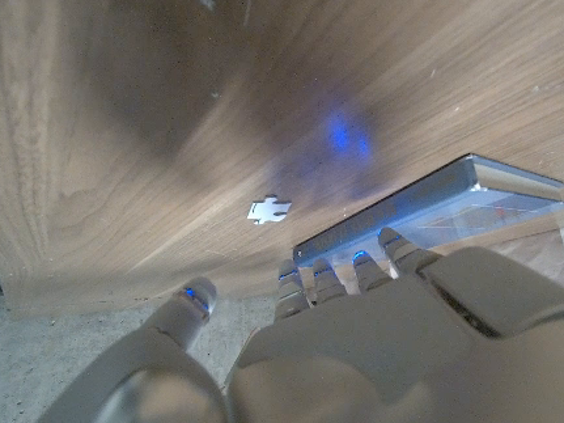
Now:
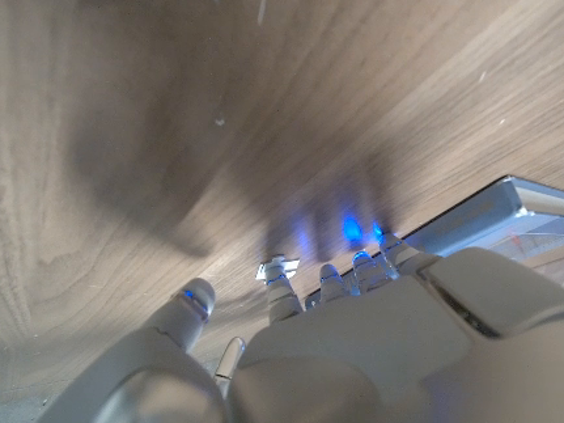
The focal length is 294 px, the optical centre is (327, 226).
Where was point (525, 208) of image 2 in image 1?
[479, 185]
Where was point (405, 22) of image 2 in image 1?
[362, 30]
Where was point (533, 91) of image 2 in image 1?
[481, 86]
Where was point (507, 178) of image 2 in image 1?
[469, 156]
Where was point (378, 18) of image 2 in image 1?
[341, 26]
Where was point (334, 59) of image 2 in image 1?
[307, 53]
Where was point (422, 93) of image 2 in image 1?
[383, 82]
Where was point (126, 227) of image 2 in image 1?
[135, 171]
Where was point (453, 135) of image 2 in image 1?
[415, 117]
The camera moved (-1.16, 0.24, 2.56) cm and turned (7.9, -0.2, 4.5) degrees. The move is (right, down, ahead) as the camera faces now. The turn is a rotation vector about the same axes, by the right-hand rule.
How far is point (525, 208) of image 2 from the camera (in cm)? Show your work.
Same point in image 1: (479, 185)
Lens distortion: small
Corrected for the turn = (479, 185) rotated by (-7.9, 0.2, -4.5) degrees = (476, 214)
Parallax in x = 476 - 525 = -49 px
Pixels from centre = 476 - 327 = 149 px
Depth = (focal length · move right - pixels from centre · move ahead) / parallax = (294 · (-1.16) - 149 · 2.56) / (-49) = (-341.04 - 381.44) / (-49) = -722.48 / (-49) = 14.7 cm
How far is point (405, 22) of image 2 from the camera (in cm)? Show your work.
Same point in image 1: (362, 30)
Lens distortion: small, but non-square pixels can throw off triangulation
Depth ≈ 7.2 cm
